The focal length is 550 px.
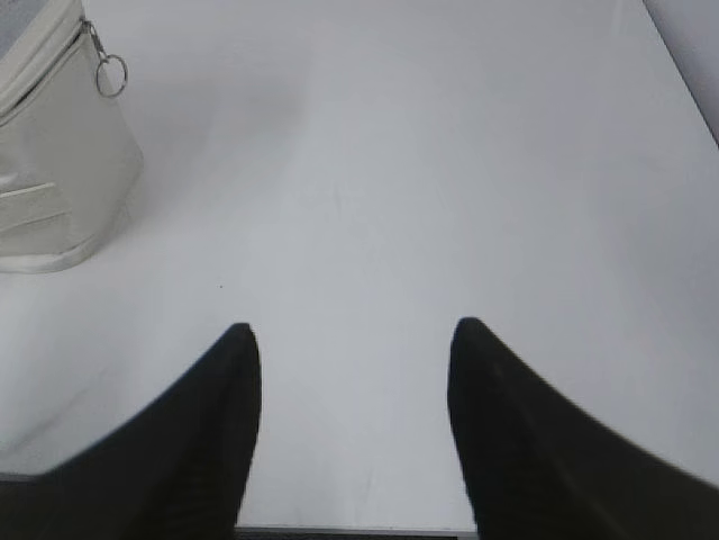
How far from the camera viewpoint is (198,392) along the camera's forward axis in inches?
3.49

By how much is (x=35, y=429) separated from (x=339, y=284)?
0.641 feet

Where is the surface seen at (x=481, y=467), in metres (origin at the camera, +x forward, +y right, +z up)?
(0.099, 0.021, -0.039)

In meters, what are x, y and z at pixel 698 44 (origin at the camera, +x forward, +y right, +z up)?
(0.506, 0.307, 0.187)

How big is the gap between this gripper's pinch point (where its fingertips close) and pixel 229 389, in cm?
3.4

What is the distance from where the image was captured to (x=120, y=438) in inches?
3.03

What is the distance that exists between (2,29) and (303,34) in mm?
283

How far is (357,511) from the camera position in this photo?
0.285 metres

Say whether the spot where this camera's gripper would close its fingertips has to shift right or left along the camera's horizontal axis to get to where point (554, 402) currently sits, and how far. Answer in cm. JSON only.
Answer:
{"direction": "right", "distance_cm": 3.1}

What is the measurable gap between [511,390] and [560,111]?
0.426 meters

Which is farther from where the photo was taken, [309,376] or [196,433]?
[309,376]

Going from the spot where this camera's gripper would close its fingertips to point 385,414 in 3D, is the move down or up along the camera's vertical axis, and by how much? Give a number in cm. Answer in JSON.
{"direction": "down", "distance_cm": 6.9}

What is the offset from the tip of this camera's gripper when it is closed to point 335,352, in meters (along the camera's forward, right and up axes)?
(0.218, -0.015, -0.038)

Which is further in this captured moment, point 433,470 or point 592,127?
point 592,127

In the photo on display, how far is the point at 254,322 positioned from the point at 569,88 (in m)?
0.338

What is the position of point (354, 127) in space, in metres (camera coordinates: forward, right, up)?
(0.461, -0.006, 0.102)

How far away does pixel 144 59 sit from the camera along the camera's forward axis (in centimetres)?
52.5

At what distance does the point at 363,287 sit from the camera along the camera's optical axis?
1.203 feet

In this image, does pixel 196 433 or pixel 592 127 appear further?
pixel 592 127

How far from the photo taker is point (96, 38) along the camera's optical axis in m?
0.364

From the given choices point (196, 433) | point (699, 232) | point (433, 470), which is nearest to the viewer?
point (196, 433)

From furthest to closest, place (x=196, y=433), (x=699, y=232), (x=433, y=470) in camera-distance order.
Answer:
(x=699, y=232), (x=433, y=470), (x=196, y=433)

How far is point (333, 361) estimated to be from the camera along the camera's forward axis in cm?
33.5

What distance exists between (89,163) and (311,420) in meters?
0.229

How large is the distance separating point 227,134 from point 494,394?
1.350 ft

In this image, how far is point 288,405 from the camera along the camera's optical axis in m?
0.320

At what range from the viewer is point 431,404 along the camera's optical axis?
0.318 metres
